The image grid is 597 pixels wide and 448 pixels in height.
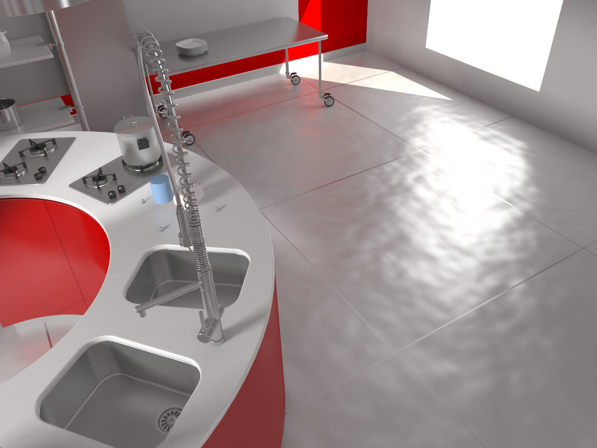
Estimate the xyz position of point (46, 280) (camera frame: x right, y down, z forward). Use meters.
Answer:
(-1.29, 0.29, 2.64)

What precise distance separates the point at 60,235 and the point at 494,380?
218 cm

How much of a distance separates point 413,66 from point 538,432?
4.25 meters

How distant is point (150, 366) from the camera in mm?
1659

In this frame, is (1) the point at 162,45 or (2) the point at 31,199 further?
(1) the point at 162,45

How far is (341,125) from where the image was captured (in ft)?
15.3

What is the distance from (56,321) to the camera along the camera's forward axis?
2.89 meters

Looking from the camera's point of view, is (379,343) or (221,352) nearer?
(221,352)

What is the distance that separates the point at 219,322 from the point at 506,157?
331 cm

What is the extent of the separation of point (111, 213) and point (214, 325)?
92 centimetres

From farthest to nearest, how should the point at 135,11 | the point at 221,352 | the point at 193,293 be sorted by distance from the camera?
1. the point at 135,11
2. the point at 193,293
3. the point at 221,352

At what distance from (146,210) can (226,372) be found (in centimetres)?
94

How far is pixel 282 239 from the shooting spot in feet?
11.1

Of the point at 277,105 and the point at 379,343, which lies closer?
the point at 379,343

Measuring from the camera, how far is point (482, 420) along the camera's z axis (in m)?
2.32

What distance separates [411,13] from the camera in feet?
17.6

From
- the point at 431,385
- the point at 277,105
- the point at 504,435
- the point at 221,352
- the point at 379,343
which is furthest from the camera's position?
the point at 277,105

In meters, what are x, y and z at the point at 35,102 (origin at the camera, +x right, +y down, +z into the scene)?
(-2.34, -1.08, 4.60)

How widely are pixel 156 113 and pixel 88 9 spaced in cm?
114

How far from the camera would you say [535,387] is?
245 cm

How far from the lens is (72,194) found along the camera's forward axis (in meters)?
2.30

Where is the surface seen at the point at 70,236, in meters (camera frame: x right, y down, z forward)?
(-1.07, 0.06, 2.42)

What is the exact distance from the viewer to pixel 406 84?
5.36 meters
